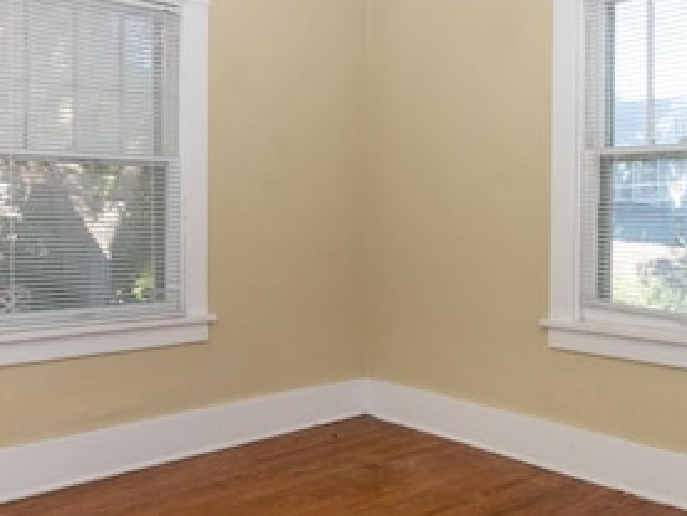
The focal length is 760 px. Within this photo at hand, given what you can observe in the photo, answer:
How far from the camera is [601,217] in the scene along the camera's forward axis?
3.44 meters

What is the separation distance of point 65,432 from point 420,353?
184cm

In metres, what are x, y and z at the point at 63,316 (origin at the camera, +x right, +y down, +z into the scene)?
(-1.21, 0.25, 3.24)

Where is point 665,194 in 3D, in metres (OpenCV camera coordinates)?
(1.32, -0.27, 3.23)

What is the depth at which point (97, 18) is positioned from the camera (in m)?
3.25

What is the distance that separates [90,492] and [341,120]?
2282mm

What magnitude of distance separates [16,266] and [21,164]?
42 centimetres

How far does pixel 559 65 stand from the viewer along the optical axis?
3439mm

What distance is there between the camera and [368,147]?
4336 mm

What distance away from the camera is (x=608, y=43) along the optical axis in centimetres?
337

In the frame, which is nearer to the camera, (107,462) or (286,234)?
(107,462)

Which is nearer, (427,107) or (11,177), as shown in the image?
(11,177)

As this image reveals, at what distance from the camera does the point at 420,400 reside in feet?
13.5

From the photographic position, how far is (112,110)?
333 cm

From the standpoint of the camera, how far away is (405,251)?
4.18 m

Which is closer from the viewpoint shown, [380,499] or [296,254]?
[380,499]

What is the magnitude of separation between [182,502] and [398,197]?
6.44 ft

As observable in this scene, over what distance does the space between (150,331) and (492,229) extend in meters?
1.70

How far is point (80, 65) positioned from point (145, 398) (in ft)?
4.98

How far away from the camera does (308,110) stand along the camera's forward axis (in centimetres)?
407

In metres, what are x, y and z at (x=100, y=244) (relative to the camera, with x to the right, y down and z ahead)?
(-1.09, -0.06, 3.35)
